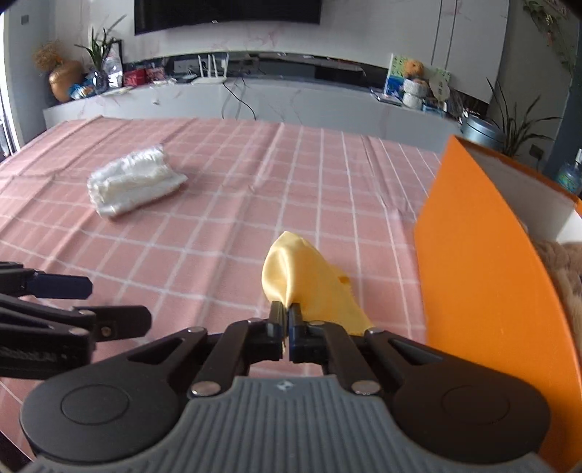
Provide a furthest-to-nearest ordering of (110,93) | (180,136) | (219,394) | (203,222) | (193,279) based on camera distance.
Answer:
(110,93), (180,136), (203,222), (193,279), (219,394)

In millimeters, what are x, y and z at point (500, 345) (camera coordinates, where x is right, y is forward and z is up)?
(100, 92, -47)

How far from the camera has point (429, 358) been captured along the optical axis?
7.3 cm

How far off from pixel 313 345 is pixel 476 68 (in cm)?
187.2

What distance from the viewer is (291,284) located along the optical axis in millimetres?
148

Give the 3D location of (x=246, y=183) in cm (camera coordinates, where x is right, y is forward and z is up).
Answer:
(-4.8, 30.8, 7.2)

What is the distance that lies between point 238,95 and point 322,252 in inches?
53.01

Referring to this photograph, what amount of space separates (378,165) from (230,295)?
297mm

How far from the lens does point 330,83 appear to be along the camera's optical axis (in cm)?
137.9

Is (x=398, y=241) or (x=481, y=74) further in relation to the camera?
(x=481, y=74)

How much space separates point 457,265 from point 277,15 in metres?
1.536

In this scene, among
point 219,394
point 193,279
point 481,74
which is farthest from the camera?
point 481,74

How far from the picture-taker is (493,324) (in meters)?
0.103

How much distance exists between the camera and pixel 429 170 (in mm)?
389

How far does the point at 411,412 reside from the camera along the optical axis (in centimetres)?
5.0

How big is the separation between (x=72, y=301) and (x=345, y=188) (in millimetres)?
310

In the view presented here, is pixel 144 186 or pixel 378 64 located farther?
pixel 378 64

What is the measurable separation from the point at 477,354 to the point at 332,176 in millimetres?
275

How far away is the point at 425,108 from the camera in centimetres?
124.1

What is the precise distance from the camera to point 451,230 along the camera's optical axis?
6.90 inches

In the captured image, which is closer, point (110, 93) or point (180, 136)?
point (180, 136)

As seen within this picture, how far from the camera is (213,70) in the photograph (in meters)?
1.342

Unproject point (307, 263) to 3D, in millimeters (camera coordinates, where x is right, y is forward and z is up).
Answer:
(11, 160, -11)
